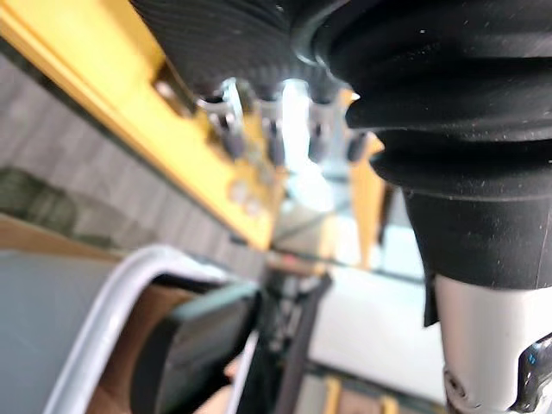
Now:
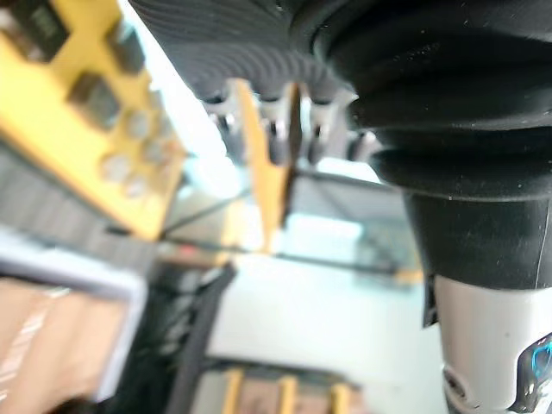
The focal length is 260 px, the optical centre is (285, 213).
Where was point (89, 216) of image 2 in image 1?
[216, 229]
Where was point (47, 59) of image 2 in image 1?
[192, 113]
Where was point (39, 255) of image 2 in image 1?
[203, 271]
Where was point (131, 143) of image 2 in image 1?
[249, 170]
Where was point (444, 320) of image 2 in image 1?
on the gripper
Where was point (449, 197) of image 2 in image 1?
on the gripper
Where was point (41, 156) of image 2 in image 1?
[191, 187]
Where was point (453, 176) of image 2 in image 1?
on the gripper
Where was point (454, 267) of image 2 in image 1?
on the gripper
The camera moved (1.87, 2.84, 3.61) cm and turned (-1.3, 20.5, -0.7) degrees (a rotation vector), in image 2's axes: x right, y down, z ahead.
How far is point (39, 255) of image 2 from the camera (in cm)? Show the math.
Match in image 1: (203, 271)
Lens distortion: small
With the camera's turn undone = (203, 271) rotated by (1.3, -20.5, 0.7) degrees = (82, 274)
Disparity in x = 82 - 39 = 43 px
Pixels from centre = 82 - 285 = -203 px
Depth = (focal length * move right - pixels from centre * move ahead) / disparity = (260 * 1.87 - (-203) * 3.61) / 43 = (486.2 - (-732.83)) / 43 = 1219.03 / 43 = 28.3 cm
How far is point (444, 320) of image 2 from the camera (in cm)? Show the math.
Match in image 1: it moves with the camera, so can't triangulate
Depth ≈ 7.0 cm
